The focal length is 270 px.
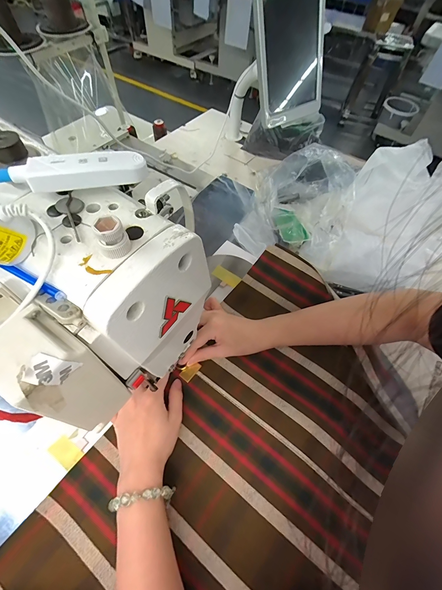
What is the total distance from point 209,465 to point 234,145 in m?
0.74

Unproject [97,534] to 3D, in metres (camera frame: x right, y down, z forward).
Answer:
(-0.135, 0.262, 0.297)

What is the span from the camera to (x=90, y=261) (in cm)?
17.1

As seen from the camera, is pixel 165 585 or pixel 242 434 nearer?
pixel 165 585

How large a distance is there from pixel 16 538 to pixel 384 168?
776mm

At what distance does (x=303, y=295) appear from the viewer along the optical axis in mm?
464

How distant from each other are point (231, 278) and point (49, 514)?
38.6 cm

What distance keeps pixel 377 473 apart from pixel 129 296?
1.316ft

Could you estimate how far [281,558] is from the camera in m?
0.29

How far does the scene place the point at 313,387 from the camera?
0.39 meters

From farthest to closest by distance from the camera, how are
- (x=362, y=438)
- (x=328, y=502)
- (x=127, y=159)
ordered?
1. (x=362, y=438)
2. (x=328, y=502)
3. (x=127, y=159)

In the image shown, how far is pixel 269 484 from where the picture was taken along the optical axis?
1.045 ft

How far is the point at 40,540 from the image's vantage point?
0.28 meters

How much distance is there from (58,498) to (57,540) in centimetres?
3.8

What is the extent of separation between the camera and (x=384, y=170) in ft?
1.77

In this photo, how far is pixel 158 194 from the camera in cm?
19.4

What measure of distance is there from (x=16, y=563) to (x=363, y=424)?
1.396ft

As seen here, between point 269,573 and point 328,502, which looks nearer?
point 269,573

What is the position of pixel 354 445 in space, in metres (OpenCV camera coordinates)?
(0.179, 0.201, 0.364)

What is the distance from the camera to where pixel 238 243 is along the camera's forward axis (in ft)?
1.75

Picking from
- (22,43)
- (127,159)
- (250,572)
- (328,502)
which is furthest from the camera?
(22,43)

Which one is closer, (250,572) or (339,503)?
(250,572)

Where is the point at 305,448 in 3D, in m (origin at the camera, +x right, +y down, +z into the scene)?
(0.106, 0.193, 0.341)
